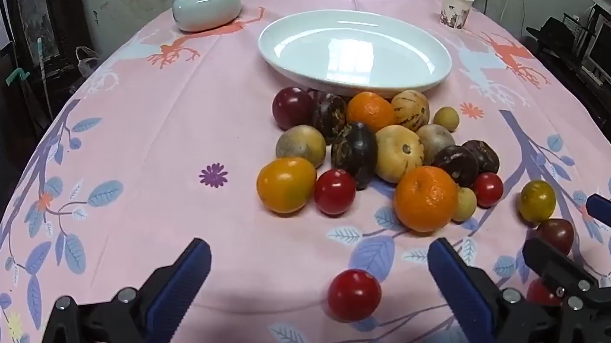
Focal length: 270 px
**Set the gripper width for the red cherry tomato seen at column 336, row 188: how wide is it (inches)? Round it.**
It's about 1 in across.

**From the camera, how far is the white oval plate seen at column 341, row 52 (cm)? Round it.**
34 cm, roughly.

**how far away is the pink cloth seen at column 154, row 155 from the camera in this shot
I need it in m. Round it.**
Depth: 0.22 m.

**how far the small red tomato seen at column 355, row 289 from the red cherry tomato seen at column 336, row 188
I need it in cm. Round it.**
Roughly 7 cm in a straight line.

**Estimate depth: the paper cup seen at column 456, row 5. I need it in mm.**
412 mm from the camera.

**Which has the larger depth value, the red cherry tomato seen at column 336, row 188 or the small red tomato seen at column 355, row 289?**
Probably the red cherry tomato.

